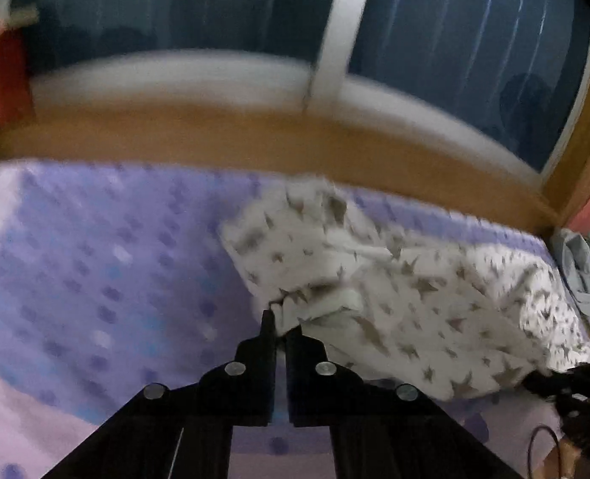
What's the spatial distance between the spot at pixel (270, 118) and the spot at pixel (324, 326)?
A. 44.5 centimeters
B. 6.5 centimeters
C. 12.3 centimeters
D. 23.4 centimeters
D. 23.4 centimeters
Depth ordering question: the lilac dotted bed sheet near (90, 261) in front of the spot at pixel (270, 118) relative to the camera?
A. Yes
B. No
A. Yes
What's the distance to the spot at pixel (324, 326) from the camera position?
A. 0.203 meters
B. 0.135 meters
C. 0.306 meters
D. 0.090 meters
B. 0.135 meters
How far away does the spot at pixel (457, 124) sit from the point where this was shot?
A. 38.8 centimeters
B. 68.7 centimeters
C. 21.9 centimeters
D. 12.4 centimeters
A. 38.8 centimeters
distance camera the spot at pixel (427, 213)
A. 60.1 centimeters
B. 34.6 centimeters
B. 34.6 centimeters
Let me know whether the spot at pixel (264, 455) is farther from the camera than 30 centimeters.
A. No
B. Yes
A. No
